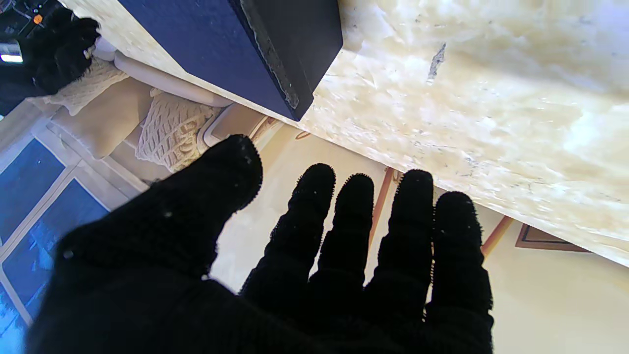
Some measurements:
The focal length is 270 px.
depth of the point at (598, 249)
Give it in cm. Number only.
28.7
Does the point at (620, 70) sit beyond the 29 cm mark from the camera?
no
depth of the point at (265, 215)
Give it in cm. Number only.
46.1
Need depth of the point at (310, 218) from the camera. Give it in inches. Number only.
5.0
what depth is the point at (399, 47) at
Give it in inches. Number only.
7.7
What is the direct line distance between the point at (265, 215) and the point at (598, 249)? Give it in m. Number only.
0.430
